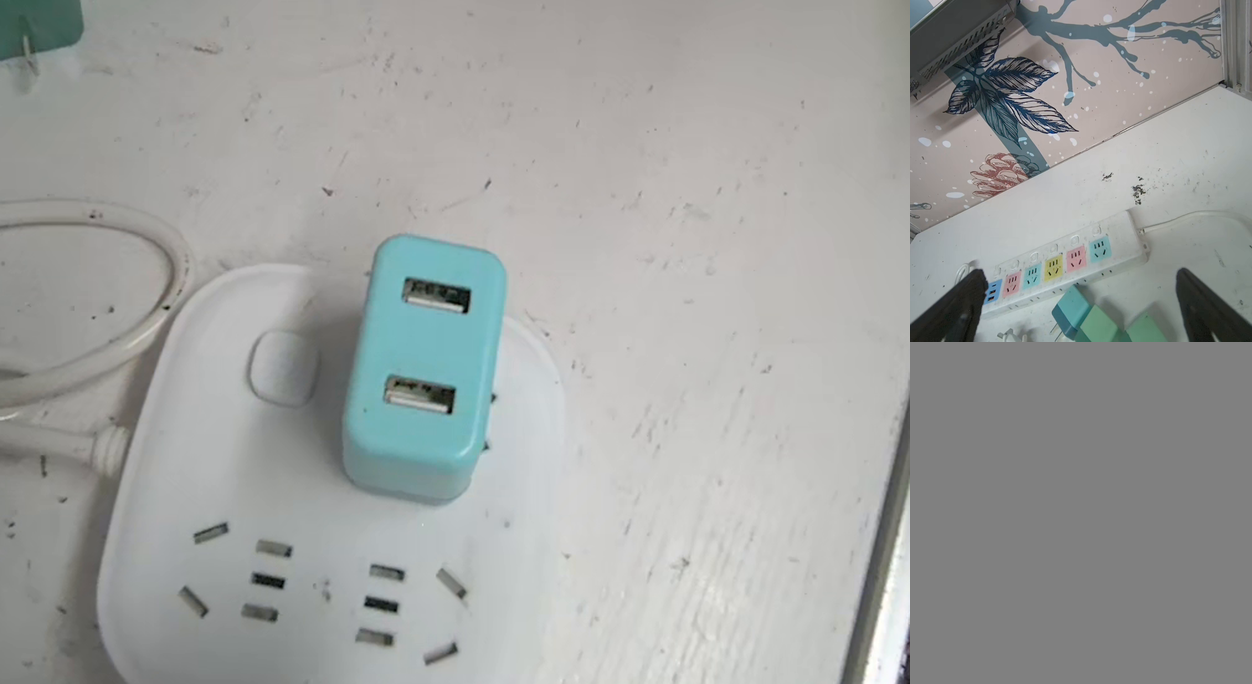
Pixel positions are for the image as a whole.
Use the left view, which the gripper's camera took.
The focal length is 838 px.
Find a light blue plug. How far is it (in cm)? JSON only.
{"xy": [419, 362], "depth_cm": 15.2}
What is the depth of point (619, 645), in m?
0.211
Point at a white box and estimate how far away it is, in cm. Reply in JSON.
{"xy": [329, 621], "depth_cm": 17.8}
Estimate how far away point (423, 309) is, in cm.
15.5
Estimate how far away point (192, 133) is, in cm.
24.7
